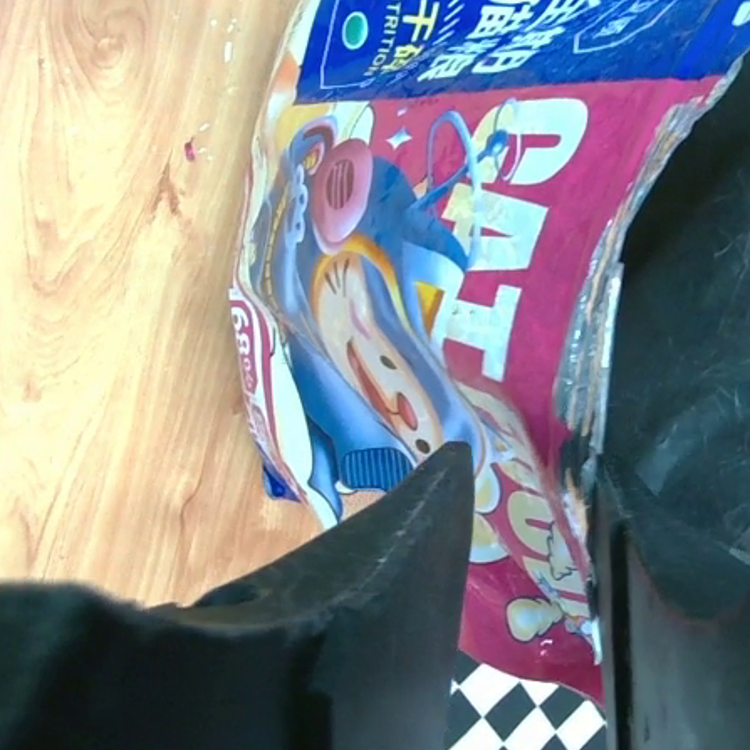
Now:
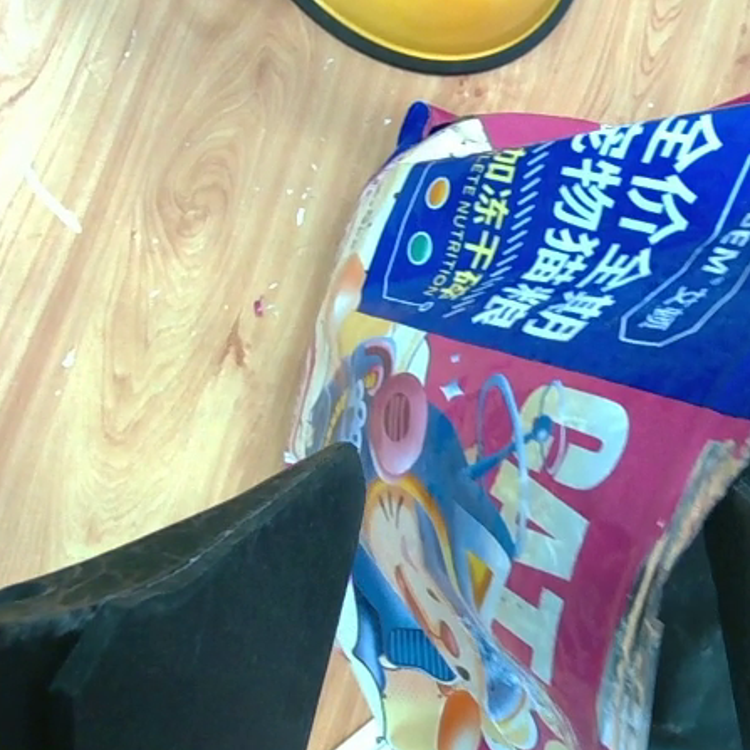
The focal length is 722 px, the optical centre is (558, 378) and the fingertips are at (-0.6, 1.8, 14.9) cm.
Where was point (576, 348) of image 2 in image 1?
[528, 69]
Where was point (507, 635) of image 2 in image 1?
[458, 348]
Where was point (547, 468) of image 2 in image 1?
[503, 176]
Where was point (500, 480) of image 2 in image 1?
[452, 202]
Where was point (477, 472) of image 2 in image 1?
[427, 203]
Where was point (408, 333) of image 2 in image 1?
[349, 106]
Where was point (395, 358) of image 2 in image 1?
[336, 131]
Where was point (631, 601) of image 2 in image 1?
[593, 266]
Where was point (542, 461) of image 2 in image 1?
[497, 172]
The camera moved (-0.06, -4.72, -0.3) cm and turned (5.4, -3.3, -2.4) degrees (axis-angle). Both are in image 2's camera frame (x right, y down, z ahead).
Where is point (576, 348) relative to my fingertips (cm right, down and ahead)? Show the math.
Same point in image 1: (528, 69)
Lens distortion: small
With the camera's turn undone = (528, 69) rotated by (-5.4, 3.3, 2.4) degrees = (581, 147)
Disparity in y = 147 - 348 = -201 px
Pixels from centre = 147 - 378 = -231 px
Depth = (focal length * move down - pixels from centre * move ahead) / disparity = (722 * (-4.72) - (-231) * (-0.3)) / (-201) = (-3407.84 - 69.3) / (-201) = -3477.14 / (-201) = 17.3 cm
Right of the camera = (x - centre x) * depth / focal length = (576 - 558) * 17.3 / 722 = 0.4 cm
Down from the camera = (y - centre y) * depth / focal length = (348 - 378) * 17.3 / 722 = -0.7 cm
From the fingertips = (right, down, depth) - fingertips = (0.4, -0.7, 17.3) - (-0.6, 1.8, 14.9) = (1.0, -2.5, 2.4) cm
Is that point where the fingertips would close? no
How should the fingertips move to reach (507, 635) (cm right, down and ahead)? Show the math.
Same point in image 1: (458, 348)
Lens distortion: small
With the camera's turn undone = (458, 348) rotated by (-5.4, 3.3, 2.4) degrees = (500, 413)
Disparity in y = 413 - 635 = -222 px
Pixels from centre = 413 - 378 = 35 px
Depth = (focal length * move down - pixels from centre * move ahead) / disparity = (722 * (-4.72) - 35 * (-0.3)) / (-222) = (-3407.84 - (-10.5)) / (-222) = -3397.34 / (-222) = 15.3 cm
Right of the camera = (x - centre x) * depth / focal length = (507 - 558) * 15.3 / 722 = -1.1 cm
Down from the camera = (y - centre y) * depth / focal length = (635 - 378) * 15.3 / 722 = 5.4 cm
From the fingertips = (right, down, depth) - fingertips = (-1.1, 5.4, 15.3) - (-0.6, 1.8, 14.9) = (-0.5, 3.6, 0.4) cm
Is that point where the fingertips would close? no
